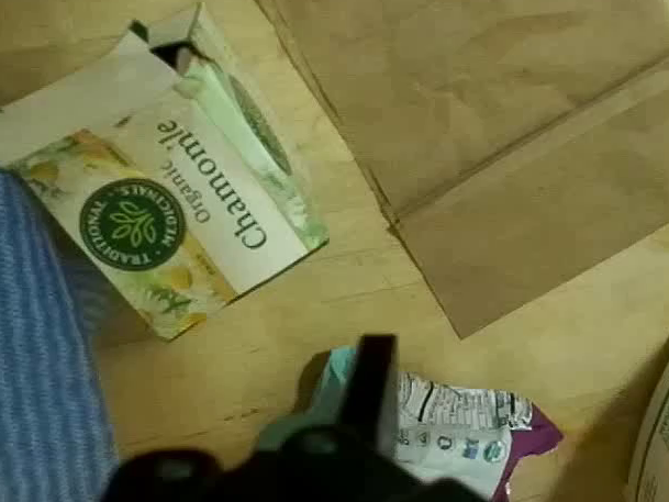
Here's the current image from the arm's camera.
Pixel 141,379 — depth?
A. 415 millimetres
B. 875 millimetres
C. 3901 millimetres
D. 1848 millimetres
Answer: A
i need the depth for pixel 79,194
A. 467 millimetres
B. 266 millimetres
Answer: B
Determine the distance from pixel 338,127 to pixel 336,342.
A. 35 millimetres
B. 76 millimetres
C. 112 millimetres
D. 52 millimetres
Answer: C
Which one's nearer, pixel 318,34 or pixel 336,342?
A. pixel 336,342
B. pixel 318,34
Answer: B
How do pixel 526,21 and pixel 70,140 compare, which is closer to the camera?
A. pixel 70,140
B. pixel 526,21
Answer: A
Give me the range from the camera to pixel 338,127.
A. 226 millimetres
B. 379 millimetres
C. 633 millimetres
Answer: B
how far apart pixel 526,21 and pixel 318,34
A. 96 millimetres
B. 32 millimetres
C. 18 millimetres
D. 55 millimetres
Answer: A
